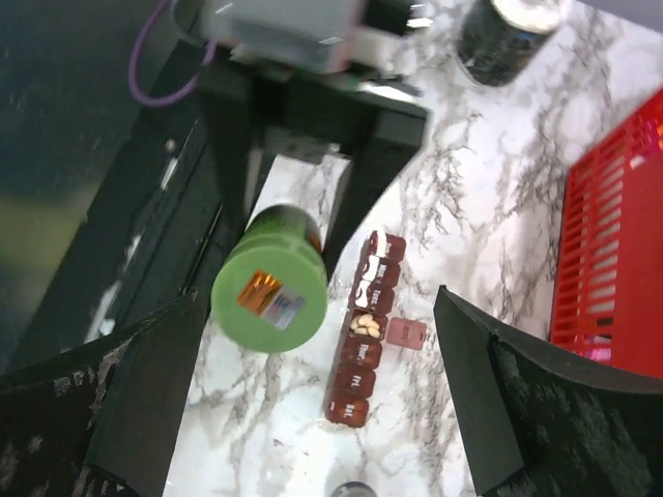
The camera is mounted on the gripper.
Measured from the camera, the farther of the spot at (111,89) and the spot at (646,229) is the spot at (111,89).
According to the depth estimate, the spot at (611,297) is 37 cm from the camera.
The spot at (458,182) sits 49 cm from the camera.
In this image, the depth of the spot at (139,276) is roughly 42 cm.
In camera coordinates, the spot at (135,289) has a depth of 42 cm.
